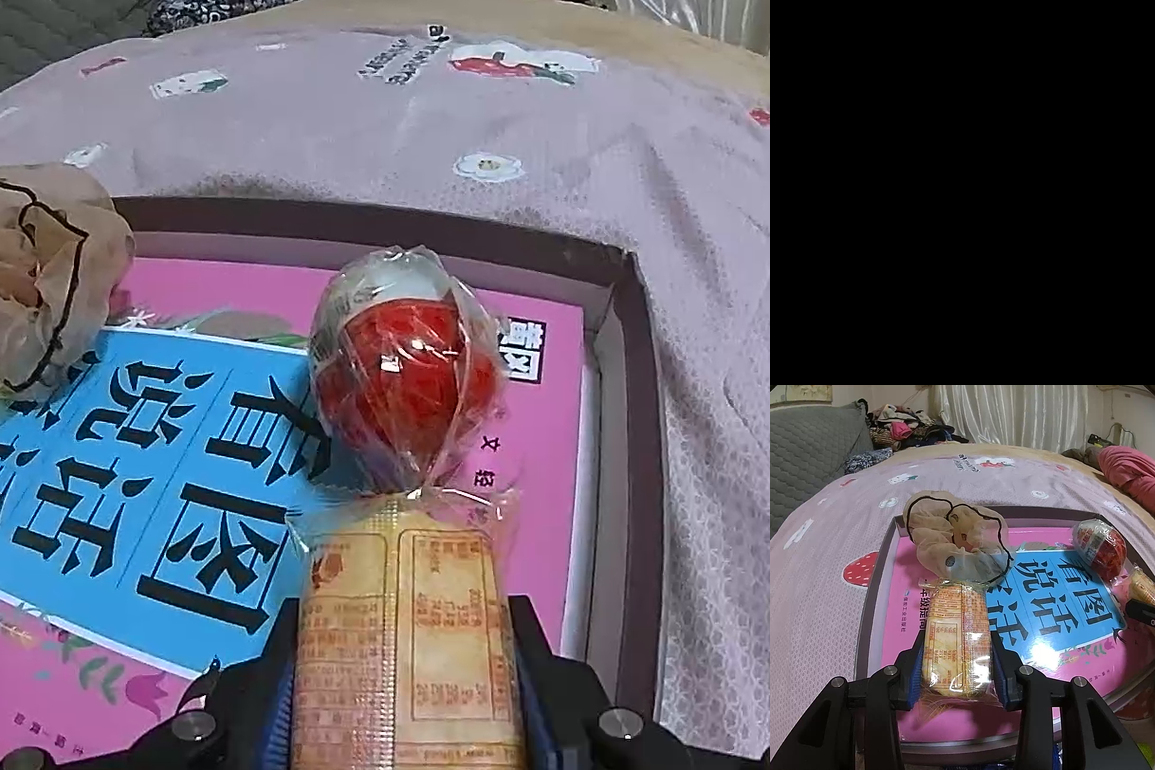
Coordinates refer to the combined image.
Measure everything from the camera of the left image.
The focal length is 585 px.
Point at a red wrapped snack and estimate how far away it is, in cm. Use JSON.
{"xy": [402, 380], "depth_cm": 13.1}
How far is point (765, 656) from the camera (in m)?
0.128
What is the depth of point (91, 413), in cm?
17.9
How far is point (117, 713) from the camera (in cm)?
12.1
